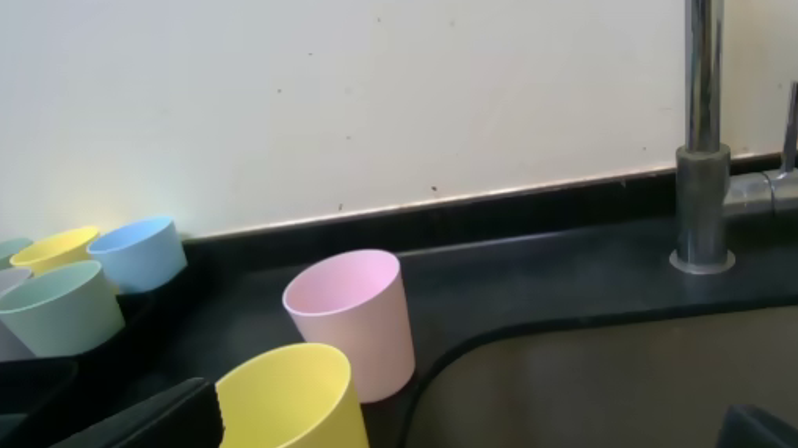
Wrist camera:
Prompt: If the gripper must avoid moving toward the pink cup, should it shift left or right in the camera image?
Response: Right

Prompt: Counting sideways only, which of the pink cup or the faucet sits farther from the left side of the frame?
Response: The faucet

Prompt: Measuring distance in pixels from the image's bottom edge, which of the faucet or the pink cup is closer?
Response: The pink cup

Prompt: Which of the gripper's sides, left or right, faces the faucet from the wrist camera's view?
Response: Right

